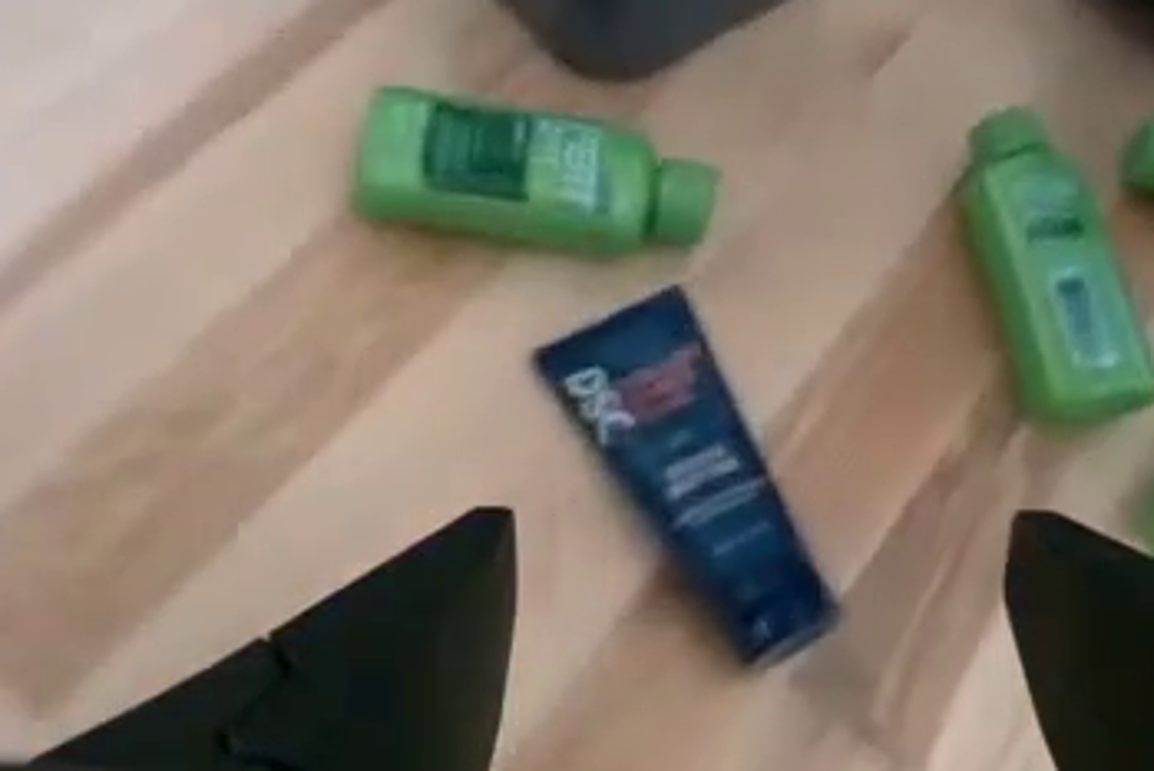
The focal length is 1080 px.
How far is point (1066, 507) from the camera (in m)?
0.308
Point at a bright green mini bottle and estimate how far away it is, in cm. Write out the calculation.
Location: (540, 180)
Opposite edges: (358, 148), (713, 208)
Span in the image = sqrt((713 - 358)**2 + (208 - 148)**2) = 360 px
Real span ~ 10.0 cm
Depth = focal length * real span / span in the image = 1080 * 10.0 / 360 = 30.0 cm
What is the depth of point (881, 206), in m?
0.343
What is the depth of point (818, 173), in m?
0.345
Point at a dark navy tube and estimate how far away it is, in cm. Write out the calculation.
Location: (629, 368)
Opposite edges: (606, 319), (776, 660)
Span in the image = sqrt((776 - 606)**2 + (660 - 319)**2) = 381 px
Real span ~ 10.5 cm
Depth = focal length * real span / span in the image = 1080 * 10.5 / 381 = 29.8 cm
